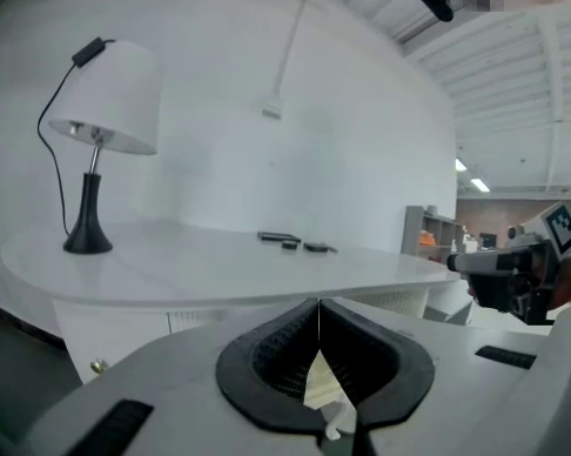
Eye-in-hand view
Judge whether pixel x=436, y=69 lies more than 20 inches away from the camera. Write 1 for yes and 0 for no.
1

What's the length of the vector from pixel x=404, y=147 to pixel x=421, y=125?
A straight line from pixel x=404, y=147 to pixel x=421, y=125 would be 15.6 inches long.

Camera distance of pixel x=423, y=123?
Seen from the camera, pixel x=423, y=123 lies at a depth of 42.9 inches.

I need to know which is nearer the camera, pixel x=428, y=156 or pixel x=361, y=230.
Between pixel x=361, y=230 and pixel x=428, y=156, the nearer to the camera turns out to be pixel x=361, y=230.

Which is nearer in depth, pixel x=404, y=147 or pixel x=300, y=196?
Comparing how far pixel x=404, y=147 and pixel x=300, y=196 are from the camera, the nearer is pixel x=300, y=196.

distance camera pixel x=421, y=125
The z-distance from the camera to pixel x=421, y=125 is 42.6 inches.

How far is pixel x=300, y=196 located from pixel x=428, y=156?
The real-world distance between pixel x=300, y=196 and pixel x=428, y=156 is approximately 49.6 inches.

